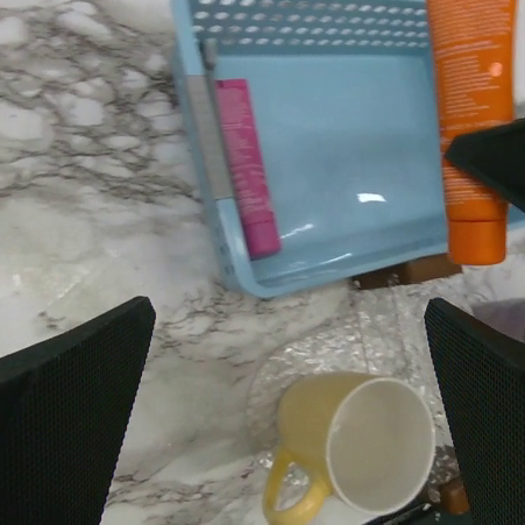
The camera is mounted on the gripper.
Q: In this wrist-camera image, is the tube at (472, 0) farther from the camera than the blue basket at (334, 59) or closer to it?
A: closer
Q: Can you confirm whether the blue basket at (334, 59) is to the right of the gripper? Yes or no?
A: yes
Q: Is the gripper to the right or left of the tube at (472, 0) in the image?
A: left
